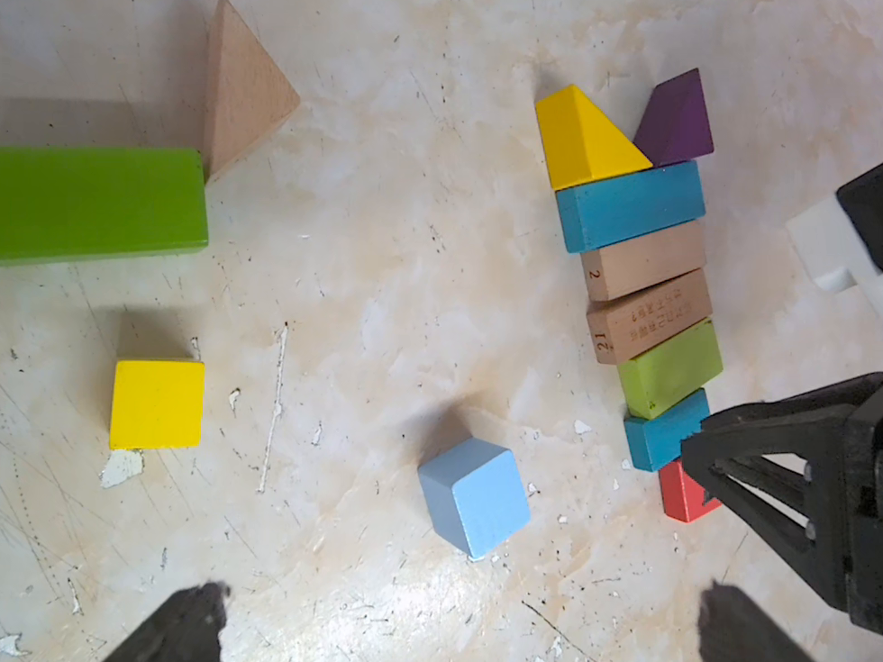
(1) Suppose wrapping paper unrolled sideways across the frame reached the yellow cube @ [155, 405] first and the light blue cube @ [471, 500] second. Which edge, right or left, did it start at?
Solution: left
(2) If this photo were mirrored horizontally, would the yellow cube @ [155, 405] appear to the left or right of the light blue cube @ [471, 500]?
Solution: right
